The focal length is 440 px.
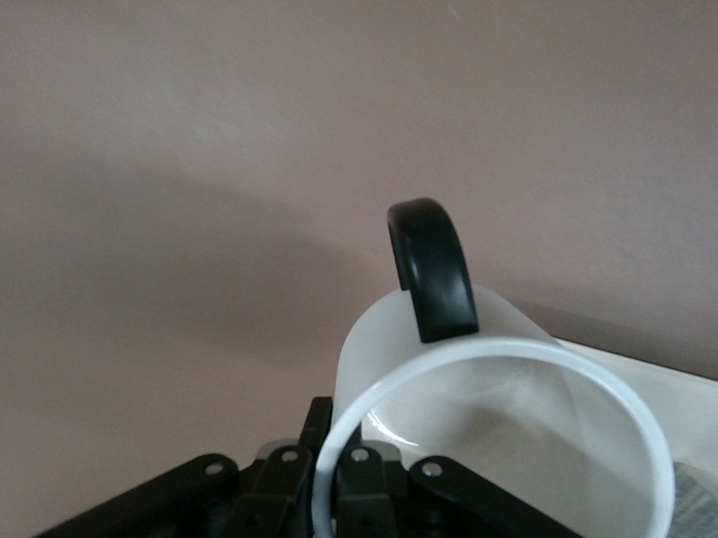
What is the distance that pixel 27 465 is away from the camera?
409mm

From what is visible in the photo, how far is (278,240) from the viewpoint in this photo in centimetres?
35.8

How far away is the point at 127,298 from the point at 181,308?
0.049m

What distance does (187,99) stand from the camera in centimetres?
34.7

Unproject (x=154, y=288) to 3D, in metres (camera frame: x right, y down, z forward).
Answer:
(-0.180, 0.013, 0.373)

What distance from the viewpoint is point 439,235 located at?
0.117 meters

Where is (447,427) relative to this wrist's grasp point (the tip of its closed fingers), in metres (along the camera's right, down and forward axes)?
(0.048, 0.006, 0.028)

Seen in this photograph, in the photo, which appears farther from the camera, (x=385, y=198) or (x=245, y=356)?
(x=245, y=356)

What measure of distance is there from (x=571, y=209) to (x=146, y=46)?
1.181ft

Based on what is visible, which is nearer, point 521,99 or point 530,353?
point 530,353

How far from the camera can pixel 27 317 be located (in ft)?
1.269

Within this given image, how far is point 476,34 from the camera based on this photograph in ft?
1.061

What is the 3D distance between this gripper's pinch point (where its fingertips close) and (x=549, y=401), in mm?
84

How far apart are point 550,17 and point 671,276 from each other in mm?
218

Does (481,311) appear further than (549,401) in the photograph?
No

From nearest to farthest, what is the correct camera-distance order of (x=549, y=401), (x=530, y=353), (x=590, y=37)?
(x=530, y=353), (x=549, y=401), (x=590, y=37)

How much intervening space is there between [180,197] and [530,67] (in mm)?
294

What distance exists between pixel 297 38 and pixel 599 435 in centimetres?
33.0

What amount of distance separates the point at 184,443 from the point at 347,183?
0.275 metres

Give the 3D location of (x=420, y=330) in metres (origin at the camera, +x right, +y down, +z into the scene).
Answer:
(0.015, 0.015, 0.117)

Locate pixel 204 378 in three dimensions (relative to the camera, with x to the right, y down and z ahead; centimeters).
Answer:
(-13.9, 9.2, 38.1)

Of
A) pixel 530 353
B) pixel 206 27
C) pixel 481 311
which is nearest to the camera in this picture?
pixel 530 353

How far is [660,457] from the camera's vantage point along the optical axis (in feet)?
0.391

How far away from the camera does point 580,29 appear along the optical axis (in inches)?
12.49

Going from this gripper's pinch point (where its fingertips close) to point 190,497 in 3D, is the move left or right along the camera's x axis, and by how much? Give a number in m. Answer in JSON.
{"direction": "left", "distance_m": 0.030}

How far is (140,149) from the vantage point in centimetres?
35.7

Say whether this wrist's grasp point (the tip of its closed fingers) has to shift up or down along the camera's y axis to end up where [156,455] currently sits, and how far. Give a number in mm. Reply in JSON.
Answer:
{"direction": "down", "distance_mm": 105}
